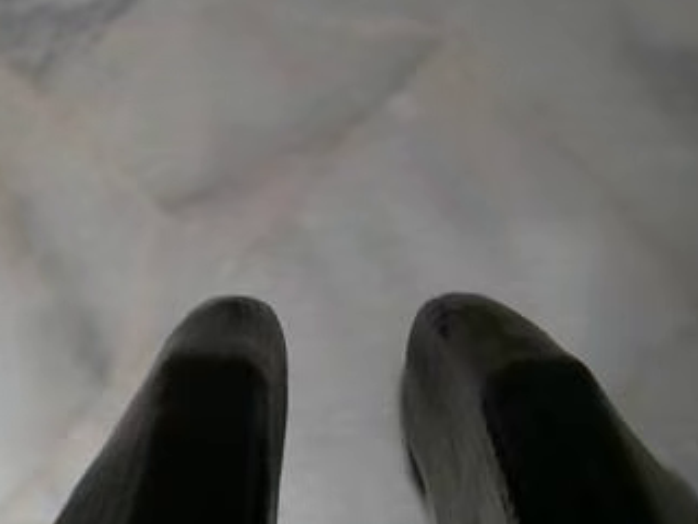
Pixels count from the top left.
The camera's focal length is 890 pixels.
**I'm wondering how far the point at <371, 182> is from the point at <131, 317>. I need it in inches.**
~8.5 inches

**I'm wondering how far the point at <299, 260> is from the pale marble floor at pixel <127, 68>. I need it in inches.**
~8.2 inches

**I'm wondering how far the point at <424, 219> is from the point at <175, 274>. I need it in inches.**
~7.8 inches

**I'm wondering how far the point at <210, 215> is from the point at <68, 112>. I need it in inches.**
~5.8 inches

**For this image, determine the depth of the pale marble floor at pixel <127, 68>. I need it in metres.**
~0.703 metres

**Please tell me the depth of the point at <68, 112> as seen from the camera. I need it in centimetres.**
~70.4 centimetres

